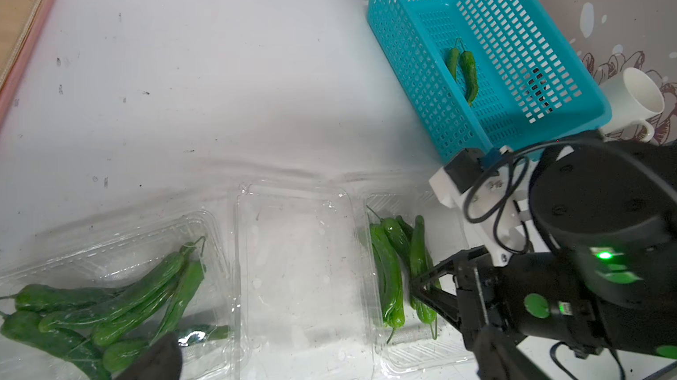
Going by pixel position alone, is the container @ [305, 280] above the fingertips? yes
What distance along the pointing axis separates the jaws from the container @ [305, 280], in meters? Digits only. 0.183
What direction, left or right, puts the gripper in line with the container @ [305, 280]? left
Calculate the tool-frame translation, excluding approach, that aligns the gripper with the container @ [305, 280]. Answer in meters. 0.019 to the left; 0.156 down
